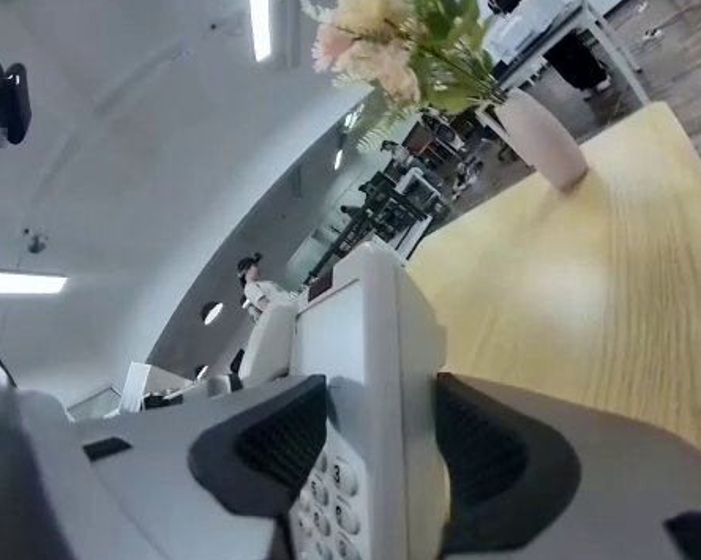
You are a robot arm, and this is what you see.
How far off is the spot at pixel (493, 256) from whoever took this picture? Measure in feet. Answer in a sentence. In camera coordinates, the spot at pixel (493, 256) has a depth of 1.0 ft.
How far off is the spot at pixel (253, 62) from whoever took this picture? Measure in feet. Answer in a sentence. In camera coordinates, the spot at pixel (253, 62) has a depth of 8.8 ft.
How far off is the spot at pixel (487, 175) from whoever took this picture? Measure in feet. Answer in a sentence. In camera coordinates, the spot at pixel (487, 175) has a depth of 8.8 ft.
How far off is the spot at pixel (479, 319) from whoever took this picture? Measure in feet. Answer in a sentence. In camera coordinates, the spot at pixel (479, 319) has a depth of 0.9 ft.
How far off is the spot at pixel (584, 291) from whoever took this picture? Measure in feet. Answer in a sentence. In camera coordinates, the spot at pixel (584, 291) has a depth of 0.5 ft.
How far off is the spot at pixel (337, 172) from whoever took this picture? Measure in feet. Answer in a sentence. In camera coordinates, the spot at pixel (337, 172) has a depth of 18.1 ft.
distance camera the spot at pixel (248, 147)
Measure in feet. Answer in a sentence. The spot at pixel (248, 147) sits 10.3 ft from the camera.
